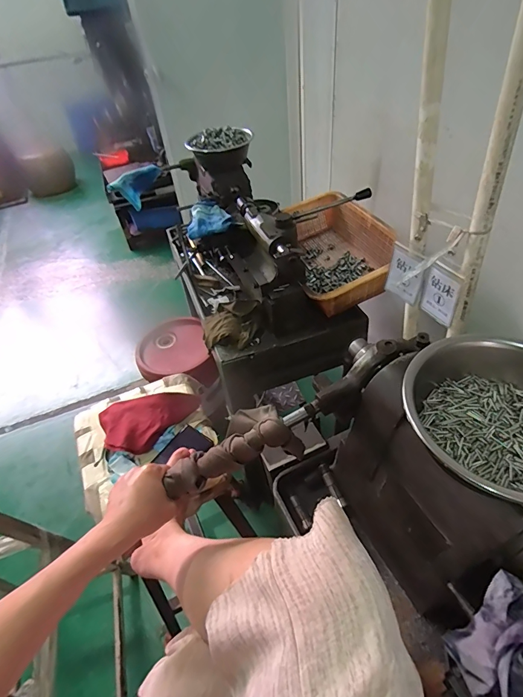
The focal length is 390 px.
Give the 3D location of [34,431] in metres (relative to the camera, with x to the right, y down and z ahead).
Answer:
(-1.010, 0.369, 1.716)

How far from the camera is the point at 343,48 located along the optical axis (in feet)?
3.645

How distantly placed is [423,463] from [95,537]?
1.168 ft

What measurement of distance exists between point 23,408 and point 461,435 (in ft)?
7.139

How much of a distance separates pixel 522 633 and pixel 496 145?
47.2 cm

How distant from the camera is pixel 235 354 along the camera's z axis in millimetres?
865

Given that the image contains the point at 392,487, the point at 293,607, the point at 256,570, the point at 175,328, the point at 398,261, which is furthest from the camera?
the point at 175,328

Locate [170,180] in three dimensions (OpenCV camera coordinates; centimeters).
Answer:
(-58.2, -106.6, 245.8)

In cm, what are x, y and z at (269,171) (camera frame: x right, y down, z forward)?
(4.0, -94.3, 205.5)

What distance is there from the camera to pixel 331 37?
110.6 cm

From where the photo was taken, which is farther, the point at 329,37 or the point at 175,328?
the point at 175,328

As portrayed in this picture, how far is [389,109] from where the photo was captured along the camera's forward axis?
106.1cm

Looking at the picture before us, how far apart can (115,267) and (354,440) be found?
2524mm

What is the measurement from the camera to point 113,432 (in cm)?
74.0

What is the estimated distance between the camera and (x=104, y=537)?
1.276 ft

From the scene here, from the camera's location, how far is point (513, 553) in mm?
359

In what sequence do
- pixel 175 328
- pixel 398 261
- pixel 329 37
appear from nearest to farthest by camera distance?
pixel 398 261, pixel 329 37, pixel 175 328

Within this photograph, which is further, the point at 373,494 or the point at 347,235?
the point at 347,235

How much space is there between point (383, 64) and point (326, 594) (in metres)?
1.225

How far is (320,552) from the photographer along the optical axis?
33.7 centimetres

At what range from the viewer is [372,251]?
1057 mm

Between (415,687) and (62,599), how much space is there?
1.014 feet

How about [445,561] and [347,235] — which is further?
[347,235]
